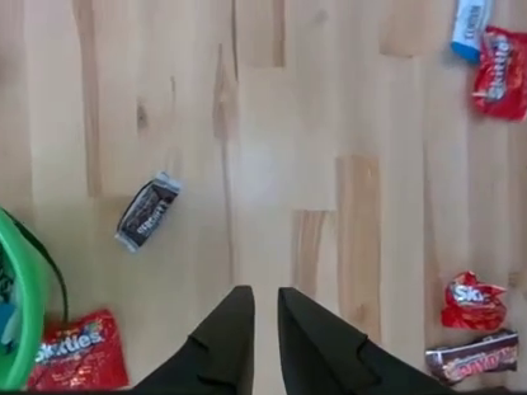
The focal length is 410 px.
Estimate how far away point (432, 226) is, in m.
0.389
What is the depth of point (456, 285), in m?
0.373
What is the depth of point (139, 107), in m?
0.348
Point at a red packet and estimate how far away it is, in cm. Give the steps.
Position in the image: (500, 94)
Endpoints: (497, 117), (514, 31)
Size in the image = sqrt((514 - 497)**2 + (117 - 31)**2) = 88 px
Physical size ~ 7.9 cm
Depth = focal length * physical size / size in the image = 410 * 7.9 / 88 = 36.8 cm
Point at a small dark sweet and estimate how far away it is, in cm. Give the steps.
Position in the image: (140, 221)
Endpoints: (125, 243), (169, 177)
Size in the image = sqrt((169 - 125)**2 + (243 - 177)**2) = 79 px
Physical size ~ 6.6 cm
Depth = focal length * physical size / size in the image = 410 * 6.6 / 79 = 34.3 cm
